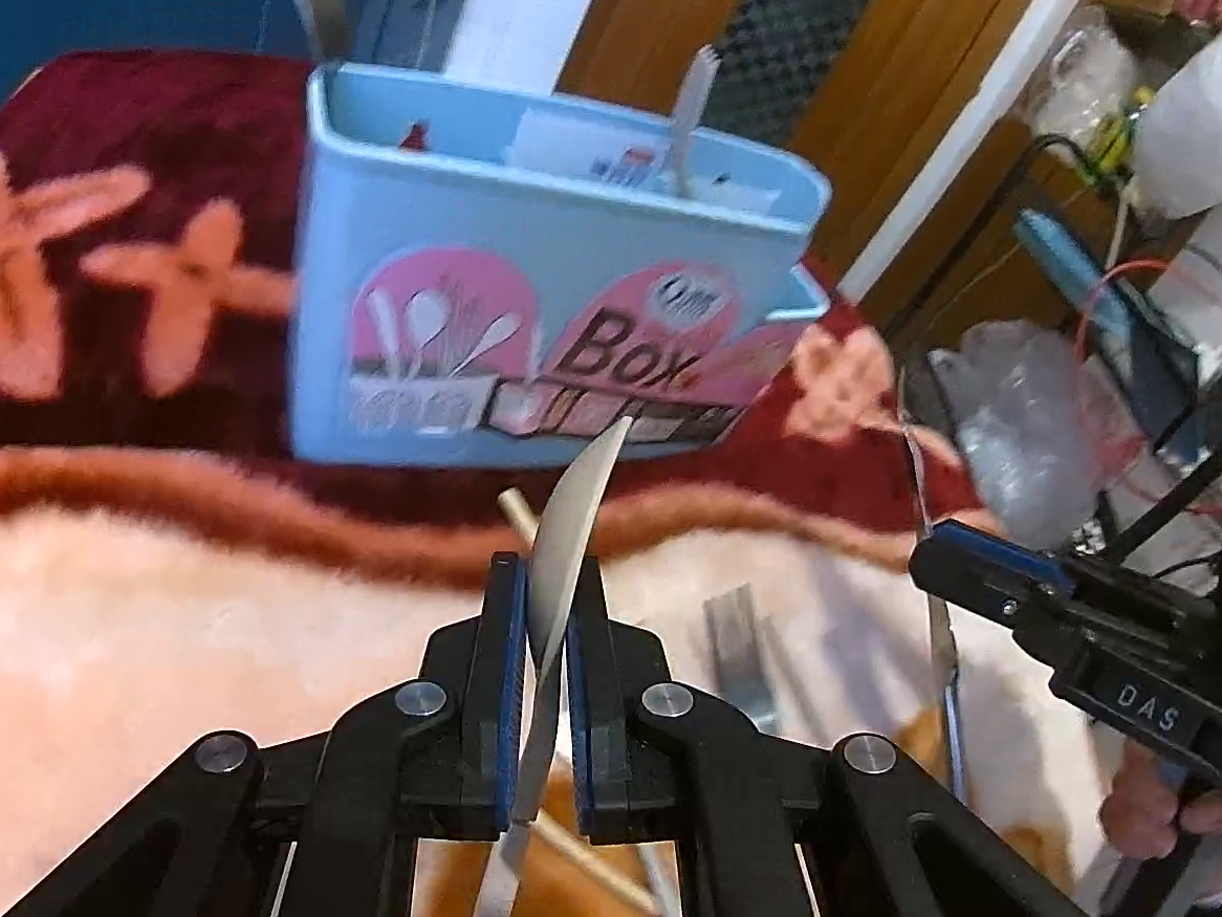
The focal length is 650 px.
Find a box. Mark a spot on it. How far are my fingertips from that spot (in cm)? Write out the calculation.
Where the fingertips would meet: pixel (549, 573), depth ≈ 13.1 cm
Box: pixel (524, 275), depth ≈ 16.4 cm
Forward = object depth - fingertip depth = 16.4 - 13.1 = 3.3 cm
Right of the fingertips ≈ -0.6 cm
Down from the fingertips ≈ -6.8 cm
Straight-line distance = sqrt(forward^2 + right^2 + down^2) = sqrt(3.3^2 + (-0.6)^2 + (-6.8)^2) = 7.6 cm
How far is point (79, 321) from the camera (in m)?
0.191
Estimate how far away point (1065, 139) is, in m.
0.477
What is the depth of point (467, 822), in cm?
6.5
